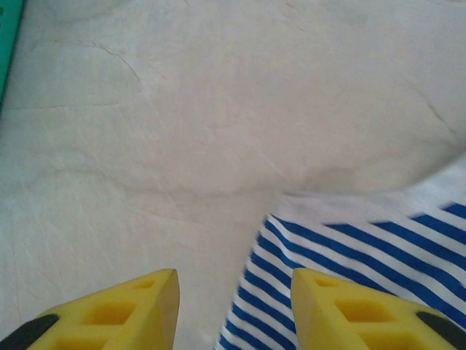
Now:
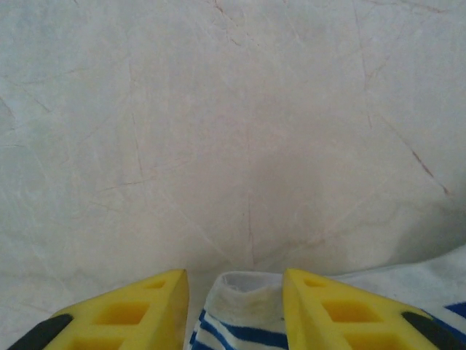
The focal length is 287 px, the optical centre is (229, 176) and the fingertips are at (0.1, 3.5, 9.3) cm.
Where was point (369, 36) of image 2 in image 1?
[400, 21]
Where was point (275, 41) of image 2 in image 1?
[329, 26]
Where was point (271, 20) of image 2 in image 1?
[327, 12]
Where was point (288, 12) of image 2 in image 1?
[340, 6]
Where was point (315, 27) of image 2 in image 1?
[359, 16]
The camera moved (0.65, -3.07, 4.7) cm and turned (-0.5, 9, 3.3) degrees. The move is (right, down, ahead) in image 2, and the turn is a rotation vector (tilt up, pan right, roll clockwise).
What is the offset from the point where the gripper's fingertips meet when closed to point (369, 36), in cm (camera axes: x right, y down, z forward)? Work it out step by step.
Match in image 1: (400, 21)
Lens distortion: small
Without the rotation = (400, 21) rotated by (0.5, -9, -3.3) degrees = (336, 22)
Parallax in x = 336 - 369 = -33 px
Pixels from centre = 336 - 229 = 107 px
Depth = (focal length × move right - pixels from centre × move ahead) / parallax = (287 × 0.65 - 107 × 4.7) / (-33) = (186.55 - 502.9) / (-33) = -316.35 / (-33) = 9.6 cm
Right of the camera = (x - centre x) × depth / focal length = (369 - 229) × 9.6 / 287 = 4.7 cm
Down from the camera = (y - centre y) × depth / focal length = (36 - 176) × 9.6 / 287 = -4.7 cm
Offset = (right, down, depth) - fingertips = (4.7, -4.7, 9.6) - (0.1, 3.5, 9.3) = (4.6, -8.2, 0.3) cm
Would closing now pinch that exact spot? no
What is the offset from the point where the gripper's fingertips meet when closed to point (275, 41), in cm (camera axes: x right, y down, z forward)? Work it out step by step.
Match in image 1: (329, 26)
Lens distortion: small
Without the rotation = (329, 26) rotated by (0.5, -9, -3.3) degrees = (273, 25)
Parallax in y = 25 - 41 = -16 px
Pixels from centre = 25 - 176 = -151 px
Depth = (focal length × move down - pixels from centre × move ahead) / parallax = (287 × (-3.07) - (-151) × 4.7) / (-16) = (-881.09 - (-709.7)) / (-16) = -171.39 / (-16) = 10.7 cm
Right of the camera = (x - centre x) × depth / focal length = (275 - 229) × 10.7 / 287 = 1.7 cm
Down from the camera = (y - centre y) × depth / focal length = (41 - 176) × 10.7 / 287 = -5.0 cm
Offset = (right, down, depth) - fingertips = (1.7, -5.0, 10.7) - (0.1, 3.5, 9.3) = (1.6, -8.5, 1.4) cm
Would closing now pinch that exact spot? no
